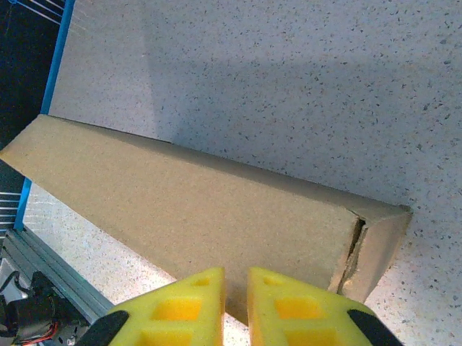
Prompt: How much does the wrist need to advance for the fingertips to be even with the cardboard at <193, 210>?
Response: About 39 mm.

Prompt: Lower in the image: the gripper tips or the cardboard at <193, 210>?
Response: The gripper tips.

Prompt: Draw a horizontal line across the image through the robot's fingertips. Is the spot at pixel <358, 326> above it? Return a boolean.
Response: False.

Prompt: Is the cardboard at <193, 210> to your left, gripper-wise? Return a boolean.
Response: True

